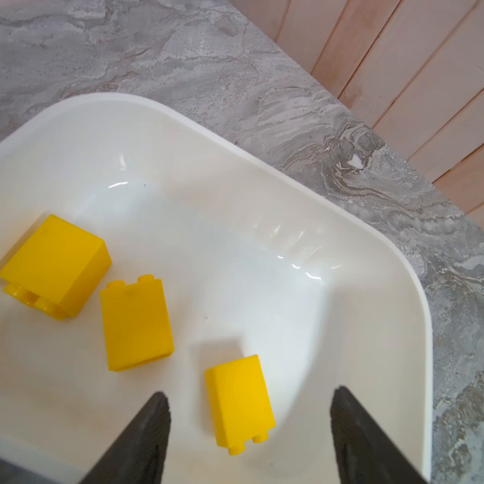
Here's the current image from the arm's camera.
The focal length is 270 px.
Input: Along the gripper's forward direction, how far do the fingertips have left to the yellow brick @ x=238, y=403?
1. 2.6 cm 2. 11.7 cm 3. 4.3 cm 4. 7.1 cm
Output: 3
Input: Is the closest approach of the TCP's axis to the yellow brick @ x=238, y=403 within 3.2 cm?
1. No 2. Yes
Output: 1
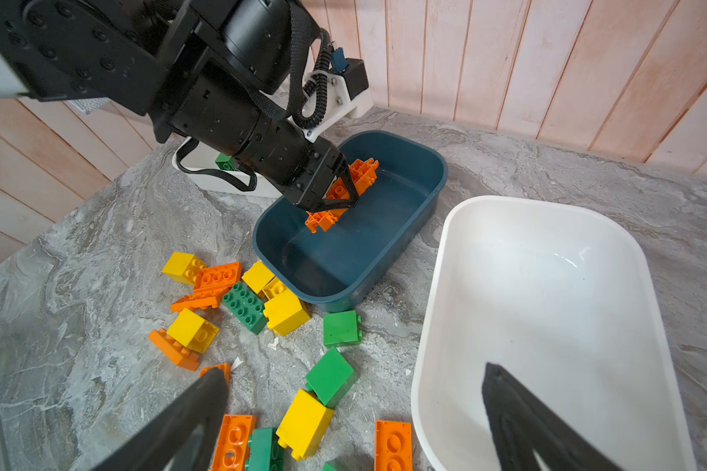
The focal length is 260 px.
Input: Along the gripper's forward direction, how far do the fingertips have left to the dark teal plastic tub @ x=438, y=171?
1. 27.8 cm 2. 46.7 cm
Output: 1
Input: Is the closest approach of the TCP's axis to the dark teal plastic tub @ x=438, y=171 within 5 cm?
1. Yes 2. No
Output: 2
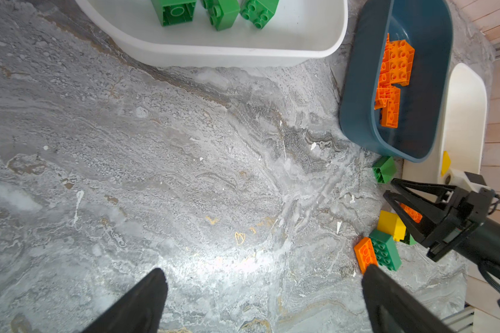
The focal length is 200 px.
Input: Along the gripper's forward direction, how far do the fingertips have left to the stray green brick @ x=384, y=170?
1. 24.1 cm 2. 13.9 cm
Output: 1
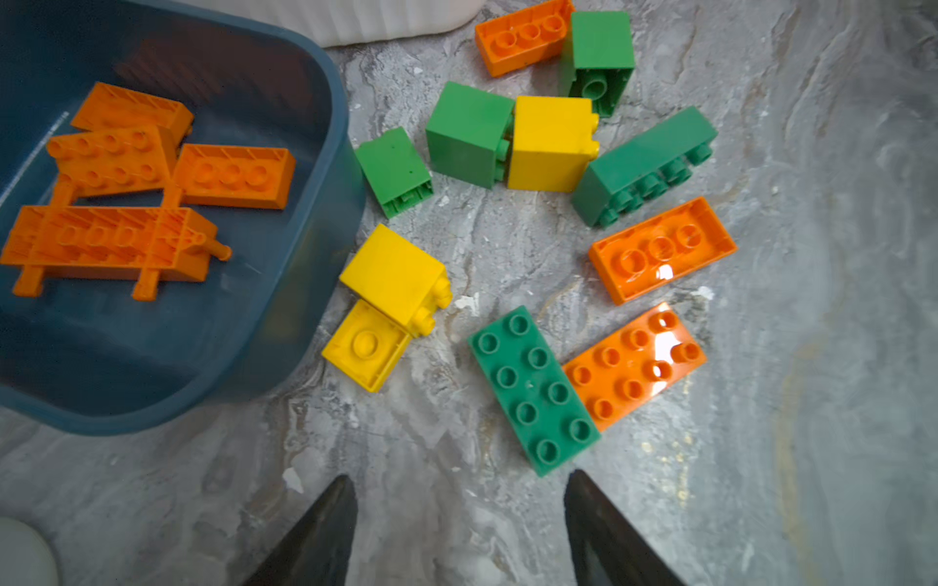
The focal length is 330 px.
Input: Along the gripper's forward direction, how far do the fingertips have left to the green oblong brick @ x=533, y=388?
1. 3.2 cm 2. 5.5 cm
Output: 2
